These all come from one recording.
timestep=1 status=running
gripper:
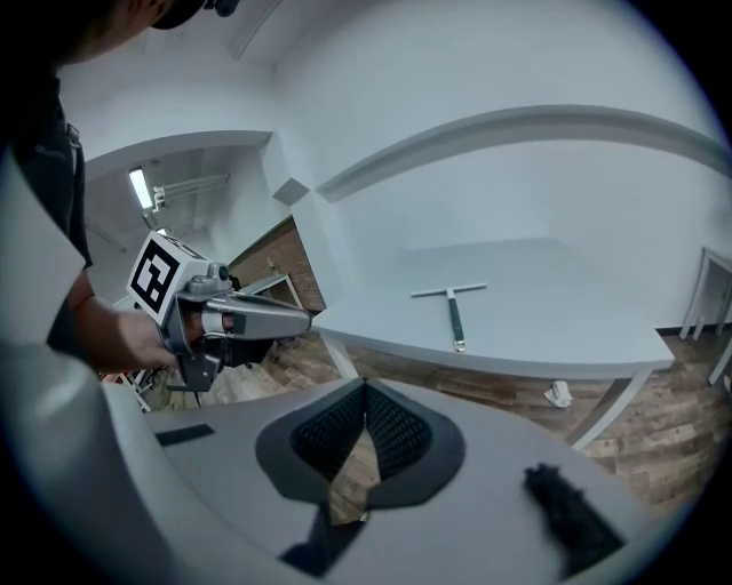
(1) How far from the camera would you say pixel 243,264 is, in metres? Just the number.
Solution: 3.73
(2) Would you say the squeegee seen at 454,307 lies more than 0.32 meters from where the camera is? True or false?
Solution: True.
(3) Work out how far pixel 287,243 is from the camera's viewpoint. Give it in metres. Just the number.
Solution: 2.33
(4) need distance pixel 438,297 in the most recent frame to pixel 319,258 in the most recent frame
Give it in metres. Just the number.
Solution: 1.45
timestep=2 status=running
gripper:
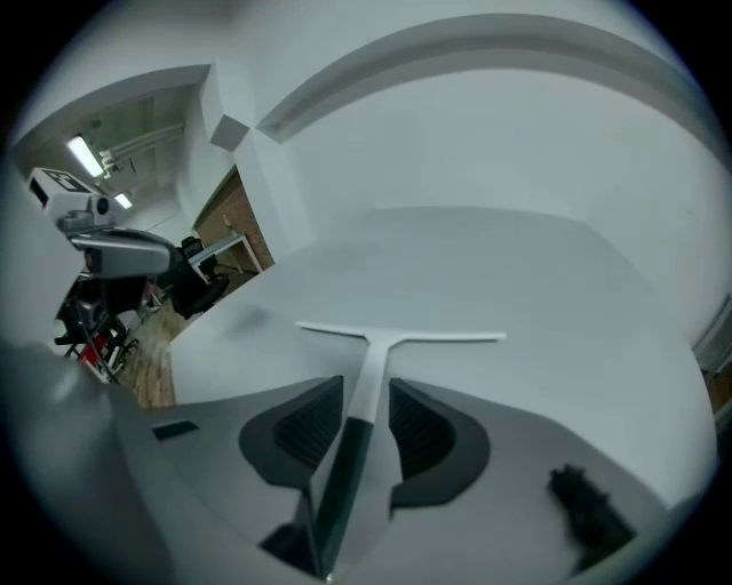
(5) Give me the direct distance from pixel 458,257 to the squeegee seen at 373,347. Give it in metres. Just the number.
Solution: 0.27
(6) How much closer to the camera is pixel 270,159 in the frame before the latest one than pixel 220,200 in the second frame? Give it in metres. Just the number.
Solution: 0.67
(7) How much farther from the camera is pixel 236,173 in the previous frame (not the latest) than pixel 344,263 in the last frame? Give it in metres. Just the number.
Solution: 1.69
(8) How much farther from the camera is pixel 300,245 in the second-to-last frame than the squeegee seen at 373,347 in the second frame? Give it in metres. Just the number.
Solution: 2.02
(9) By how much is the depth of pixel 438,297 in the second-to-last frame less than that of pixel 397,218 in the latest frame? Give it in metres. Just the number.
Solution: 0.12
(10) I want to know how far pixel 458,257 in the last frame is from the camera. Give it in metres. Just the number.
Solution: 0.32
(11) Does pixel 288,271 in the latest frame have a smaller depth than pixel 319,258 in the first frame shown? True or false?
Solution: True.
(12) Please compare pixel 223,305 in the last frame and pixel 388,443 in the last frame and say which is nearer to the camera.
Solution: pixel 388,443 in the last frame
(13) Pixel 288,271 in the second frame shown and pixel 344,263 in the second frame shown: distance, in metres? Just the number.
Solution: 0.16
